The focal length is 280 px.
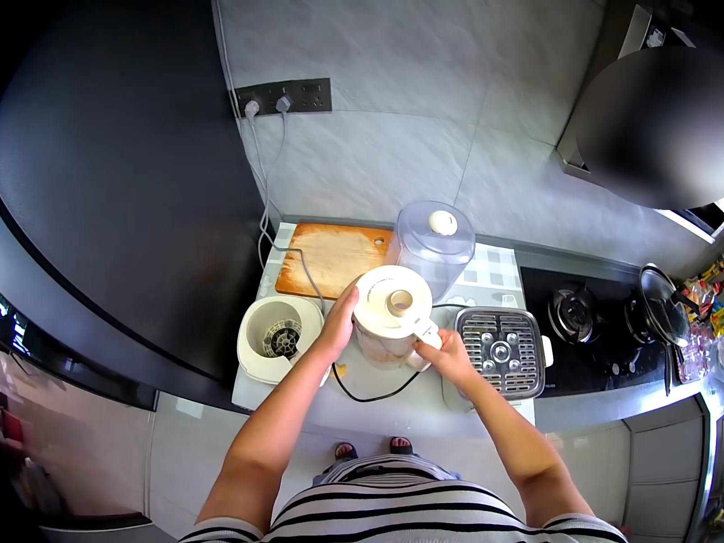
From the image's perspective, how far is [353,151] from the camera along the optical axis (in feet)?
2.219

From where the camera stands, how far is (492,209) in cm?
75.7

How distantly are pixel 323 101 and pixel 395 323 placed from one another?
503 millimetres

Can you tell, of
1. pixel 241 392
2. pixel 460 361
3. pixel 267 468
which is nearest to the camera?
pixel 267 468

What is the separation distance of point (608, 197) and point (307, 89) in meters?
0.913

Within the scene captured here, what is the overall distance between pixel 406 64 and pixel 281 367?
0.664m

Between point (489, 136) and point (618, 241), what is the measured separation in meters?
0.688

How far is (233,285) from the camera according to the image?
0.760 m

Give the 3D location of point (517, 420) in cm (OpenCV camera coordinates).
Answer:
(22.3, 21.8, 31.9)

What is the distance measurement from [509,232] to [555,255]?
0.731 feet

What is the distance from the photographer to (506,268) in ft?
2.639

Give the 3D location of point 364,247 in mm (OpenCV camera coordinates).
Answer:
(8, -73, 839)

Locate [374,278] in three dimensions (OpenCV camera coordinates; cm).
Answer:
(2.2, 1.3, 48.3)

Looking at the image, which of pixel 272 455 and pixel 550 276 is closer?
pixel 272 455

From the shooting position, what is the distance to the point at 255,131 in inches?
24.01

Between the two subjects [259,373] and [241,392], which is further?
[241,392]

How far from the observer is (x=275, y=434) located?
0.302 meters

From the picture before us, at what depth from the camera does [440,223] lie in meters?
0.592

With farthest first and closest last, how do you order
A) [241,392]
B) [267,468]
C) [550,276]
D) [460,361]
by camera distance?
1. [550,276]
2. [241,392]
3. [460,361]
4. [267,468]

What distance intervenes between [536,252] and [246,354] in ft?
3.107

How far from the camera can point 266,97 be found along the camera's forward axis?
21.31 inches

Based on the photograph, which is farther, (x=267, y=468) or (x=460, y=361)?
(x=460, y=361)

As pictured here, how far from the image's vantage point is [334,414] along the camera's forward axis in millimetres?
614
